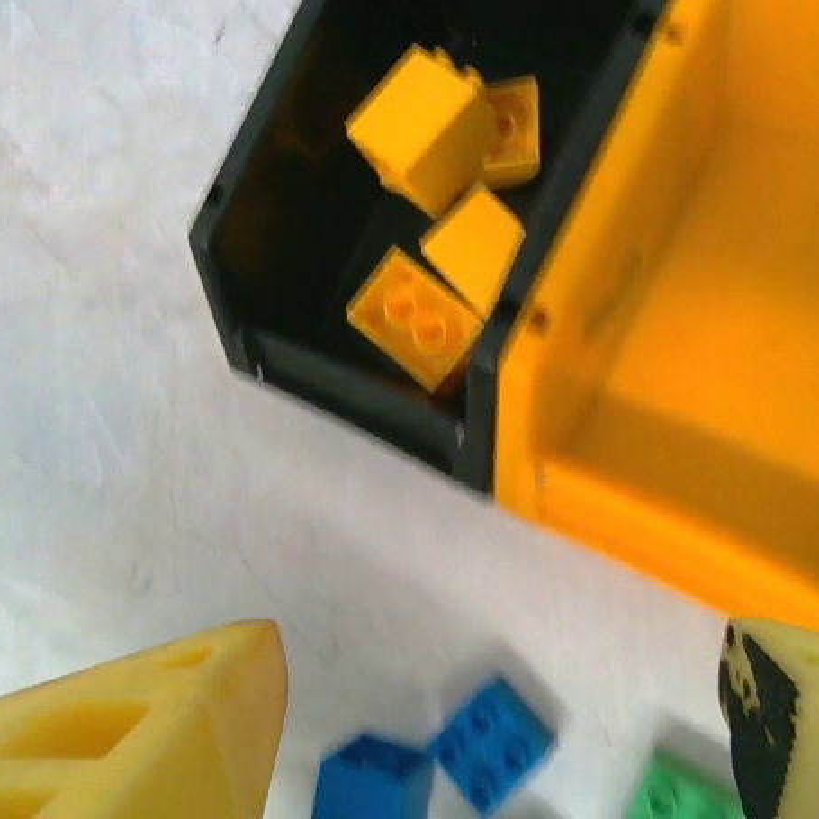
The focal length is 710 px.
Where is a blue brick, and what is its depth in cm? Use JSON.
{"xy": [377, 778], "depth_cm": 23.6}
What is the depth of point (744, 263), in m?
0.253
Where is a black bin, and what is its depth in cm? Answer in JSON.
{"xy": [296, 224], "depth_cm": 26.5}
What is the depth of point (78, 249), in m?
0.357
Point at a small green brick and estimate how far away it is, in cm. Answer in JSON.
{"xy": [672, 791], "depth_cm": 21.8}
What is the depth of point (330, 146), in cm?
26.4
